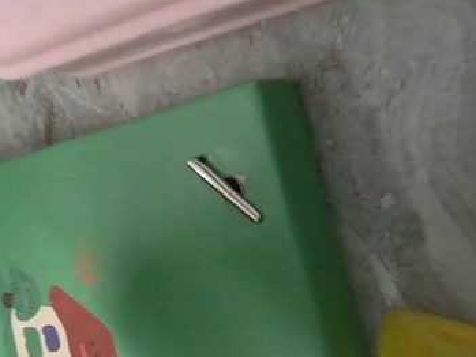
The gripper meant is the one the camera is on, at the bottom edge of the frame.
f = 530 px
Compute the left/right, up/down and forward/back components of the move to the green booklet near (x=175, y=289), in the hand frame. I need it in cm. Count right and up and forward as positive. [-0.1, +0.3, +1.0]
